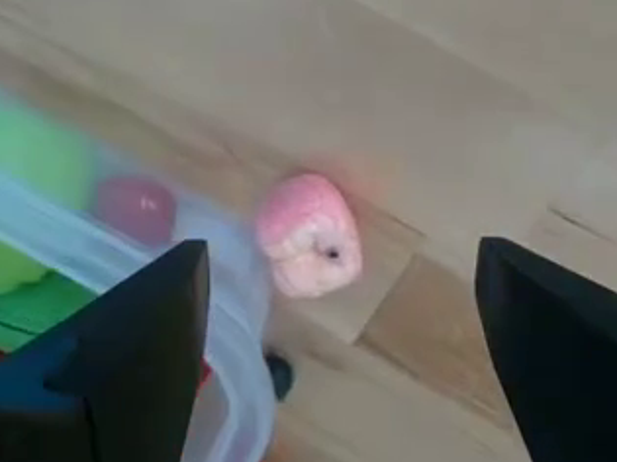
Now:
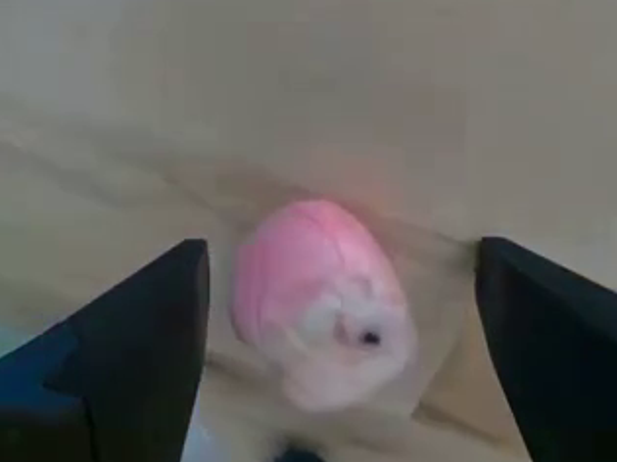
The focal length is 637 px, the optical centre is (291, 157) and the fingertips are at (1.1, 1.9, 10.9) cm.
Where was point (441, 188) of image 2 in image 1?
[396, 184]
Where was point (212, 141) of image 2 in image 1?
[254, 124]
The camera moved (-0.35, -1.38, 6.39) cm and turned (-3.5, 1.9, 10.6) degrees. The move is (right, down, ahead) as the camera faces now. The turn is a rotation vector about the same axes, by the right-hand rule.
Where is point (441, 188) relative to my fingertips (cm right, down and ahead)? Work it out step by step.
In image 1: (396, 184)
Lens distortion: small
Without the rotation = (396, 184) rotated by (3.5, -1.9, -10.6) degrees = (374, 128)
Disparity in x = 374 − 441 = -67 px
Pixels from centre = 374 − 291 = 83 px
Depth = (focal length × move right − pixels from centre × move ahead) ÷ disparity = (637 × (-0.35) − 83 × 6.39) ÷ (-67) = (-222.95 − 530.37) ÷ (-67) = -753.32 ÷ (-67) = 11.2 cm
Right of the camera = (x − centre x) × depth ÷ focal length = (441 − 291) × 11.2 ÷ 637 = 2.6 cm
Down from the camera = (y − centre y) × depth ÷ focal length = (188 − 157) × 11.2 ÷ 637 = 0.5 cm
From the fingertips = (right, down, depth) − fingertips = (2.6, 0.5, 11.2) − (1.1, 1.9, 10.9) = (1.5, -1.4, 0.3) cm
Is that point where the fingertips would close? maybe
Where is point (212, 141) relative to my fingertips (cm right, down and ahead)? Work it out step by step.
In image 1: (254, 124)
Lens distortion: small
Without the rotation = (254, 124) rotated by (3.5, -1.9, -10.6) degrees = (224, 94)
Disparity in y = 94 − 141 = -47 px
Pixels from centre = 94 − 157 = -63 px
Depth = (focal length × move down − pixels from centre × move ahead) ÷ disparity = (637 × (-1.38) − (-63) × 6.39) ÷ (-47) = (-879.06 − (-402.57)) ÷ (-47) = -476.49 ÷ (-47) = 10.1 cm
Right of the camera = (x − centre x) × depth ÷ focal length = (212 − 291) × 10.1 ÷ 637 = -1.3 cm
Down from the camera = (y − centre y) × depth ÷ focal length = (141 − 157) × 10.1 ÷ 637 = -0.3 cm
From the fingertips = (right, down, depth) − fingertips = (-1.3, -0.3, 10.1) − (1.1, 1.9, 10.9) = (-2.4, -2.2, -0.8) cm
Is that point where the fingertips would close? no
